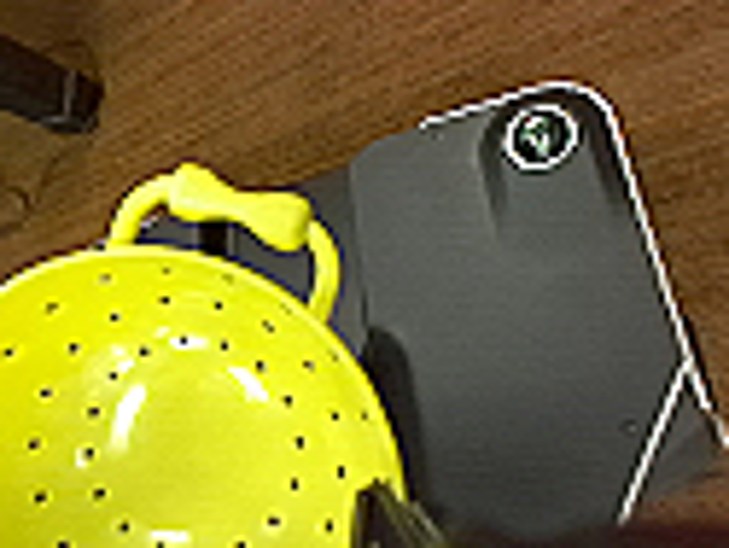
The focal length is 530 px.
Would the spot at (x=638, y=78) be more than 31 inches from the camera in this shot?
No
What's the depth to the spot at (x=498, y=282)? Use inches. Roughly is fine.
17 inches
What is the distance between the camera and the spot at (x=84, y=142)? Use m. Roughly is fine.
0.96 meters
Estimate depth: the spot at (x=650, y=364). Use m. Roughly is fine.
0.38 meters
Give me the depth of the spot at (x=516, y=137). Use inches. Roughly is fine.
18 inches
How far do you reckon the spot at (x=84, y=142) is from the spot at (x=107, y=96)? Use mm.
99 millimeters
